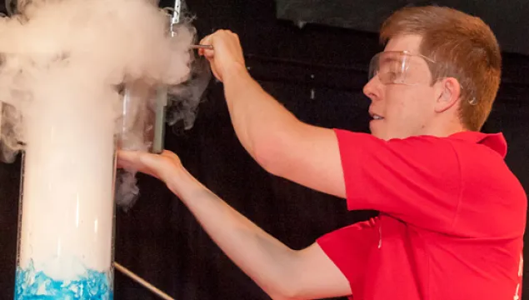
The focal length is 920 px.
What's the range from the camera to the clear goggle lens in metres? No need to be exact. Tell me briefly.
The clear goggle lens appears at a camera distance of 1.5 meters.
